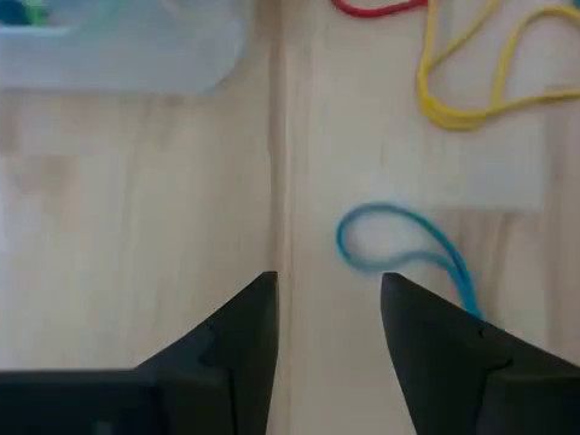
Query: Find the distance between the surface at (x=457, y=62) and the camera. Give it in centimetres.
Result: 14.9 cm
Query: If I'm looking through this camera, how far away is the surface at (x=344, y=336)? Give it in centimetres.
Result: 14.2 cm
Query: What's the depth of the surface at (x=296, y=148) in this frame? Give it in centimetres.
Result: 15.1 cm
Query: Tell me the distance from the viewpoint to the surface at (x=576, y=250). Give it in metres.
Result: 0.138 m
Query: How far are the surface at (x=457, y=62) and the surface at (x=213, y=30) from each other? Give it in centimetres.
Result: 9.7 cm
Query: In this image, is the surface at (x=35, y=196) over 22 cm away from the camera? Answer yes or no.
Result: no
